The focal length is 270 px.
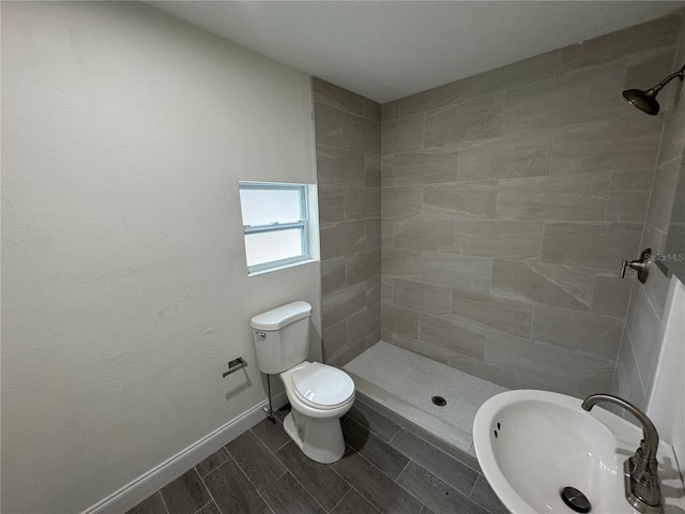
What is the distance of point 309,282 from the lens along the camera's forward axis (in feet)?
6.68

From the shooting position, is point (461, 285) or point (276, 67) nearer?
point (276, 67)

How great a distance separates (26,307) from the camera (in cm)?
102

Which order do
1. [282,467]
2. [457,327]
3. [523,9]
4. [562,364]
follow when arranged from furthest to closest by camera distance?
[457,327]
[562,364]
[282,467]
[523,9]

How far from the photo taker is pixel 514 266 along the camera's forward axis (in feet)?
6.23

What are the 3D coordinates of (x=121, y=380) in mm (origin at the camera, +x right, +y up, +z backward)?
(-1032, -577, -1268)

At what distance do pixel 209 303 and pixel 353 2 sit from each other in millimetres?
1614

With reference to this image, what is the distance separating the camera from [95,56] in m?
1.08

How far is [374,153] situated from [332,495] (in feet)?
7.77

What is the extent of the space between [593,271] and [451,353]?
1179mm

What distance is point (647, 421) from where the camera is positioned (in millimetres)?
635

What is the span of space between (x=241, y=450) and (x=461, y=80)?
9.35 feet

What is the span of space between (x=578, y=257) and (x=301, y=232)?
1813mm

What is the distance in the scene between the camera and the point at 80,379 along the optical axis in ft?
3.82

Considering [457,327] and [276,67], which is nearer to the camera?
[276,67]

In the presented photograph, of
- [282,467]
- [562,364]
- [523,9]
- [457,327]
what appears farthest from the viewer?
[457,327]

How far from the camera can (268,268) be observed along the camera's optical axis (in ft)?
6.01

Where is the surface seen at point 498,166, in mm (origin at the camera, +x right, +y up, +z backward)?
(1071, 622, -1867)

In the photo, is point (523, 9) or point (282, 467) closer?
point (523, 9)

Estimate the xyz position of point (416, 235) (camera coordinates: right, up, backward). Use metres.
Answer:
(0.64, 0.19, -2.35)

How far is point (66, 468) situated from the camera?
46.2 inches

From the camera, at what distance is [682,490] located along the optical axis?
644 millimetres

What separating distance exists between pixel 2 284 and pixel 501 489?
1.70m
